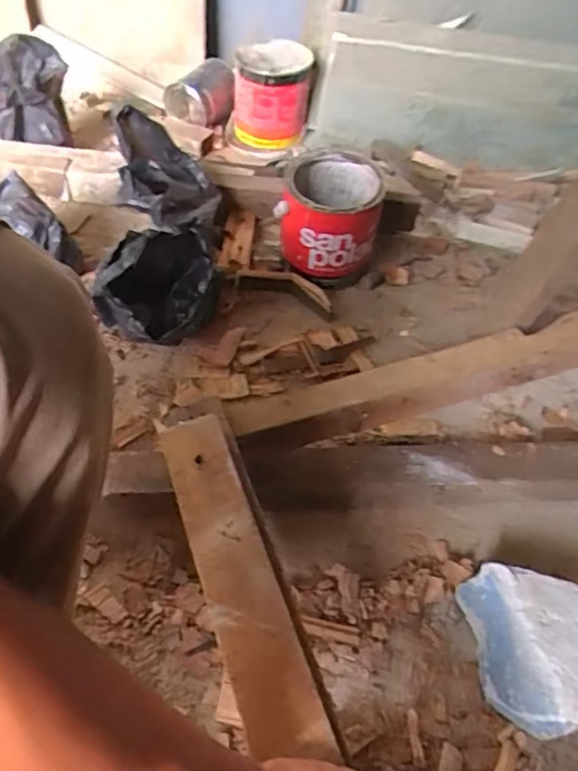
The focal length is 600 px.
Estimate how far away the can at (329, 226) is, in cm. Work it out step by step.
Endpoints: (332, 150), (332, 286)
Real span ~ 21.8 cm
Apparent span = 286 - 150 = 136 px
Depth = focal length * real span / apparent span = 600 * 21.8 / 136 = 96.2 cm
